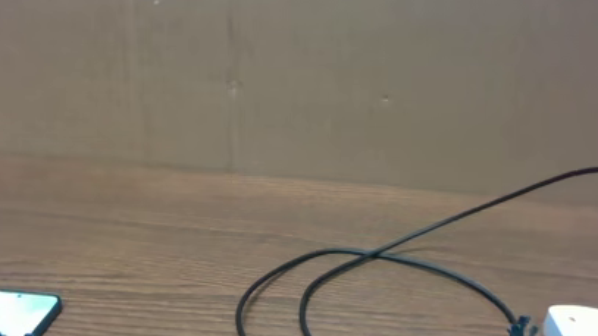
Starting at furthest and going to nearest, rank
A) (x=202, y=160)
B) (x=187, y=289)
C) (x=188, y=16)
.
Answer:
(x=202, y=160), (x=188, y=16), (x=187, y=289)

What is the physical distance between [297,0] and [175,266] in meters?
0.337

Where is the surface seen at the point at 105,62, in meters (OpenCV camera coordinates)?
(-0.263, -0.143, 0.632)

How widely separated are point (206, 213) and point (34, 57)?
348 millimetres

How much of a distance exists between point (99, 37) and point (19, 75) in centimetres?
14.5

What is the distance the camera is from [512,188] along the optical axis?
2.005 ft

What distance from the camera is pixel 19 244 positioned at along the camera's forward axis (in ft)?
1.536

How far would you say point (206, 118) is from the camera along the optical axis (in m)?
0.639

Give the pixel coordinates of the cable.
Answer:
(375, 254)

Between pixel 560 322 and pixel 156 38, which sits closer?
pixel 560 322

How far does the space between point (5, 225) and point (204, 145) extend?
0.264 metres

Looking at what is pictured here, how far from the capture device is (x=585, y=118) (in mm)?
569

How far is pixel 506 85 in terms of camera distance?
0.568 metres

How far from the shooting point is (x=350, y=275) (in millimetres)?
444

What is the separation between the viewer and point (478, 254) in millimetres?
487

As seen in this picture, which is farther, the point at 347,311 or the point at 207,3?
the point at 207,3

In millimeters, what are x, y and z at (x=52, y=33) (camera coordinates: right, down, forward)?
(-335, -183, 628)

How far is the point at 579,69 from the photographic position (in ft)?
1.805
